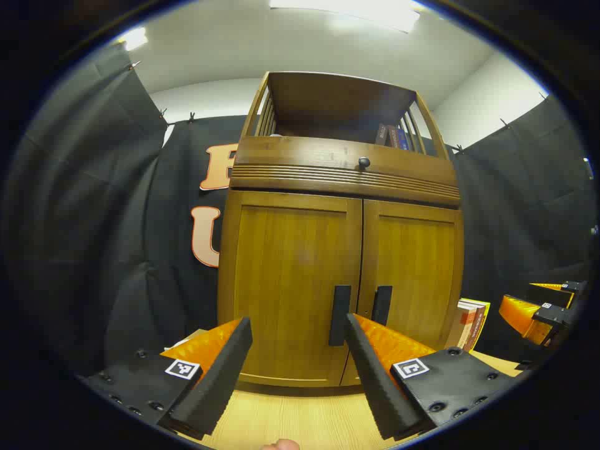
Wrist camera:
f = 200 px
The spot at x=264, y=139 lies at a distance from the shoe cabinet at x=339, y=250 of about 332 mm.
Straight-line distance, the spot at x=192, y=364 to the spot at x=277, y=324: 338 mm.
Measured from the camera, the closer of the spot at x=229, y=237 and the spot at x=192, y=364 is the spot at x=192, y=364.
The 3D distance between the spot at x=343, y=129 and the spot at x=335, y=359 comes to 1016 mm.
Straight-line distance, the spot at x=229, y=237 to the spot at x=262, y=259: 83 mm.
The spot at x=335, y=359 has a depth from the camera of 349 mm.
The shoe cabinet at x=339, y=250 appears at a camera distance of 386 mm.
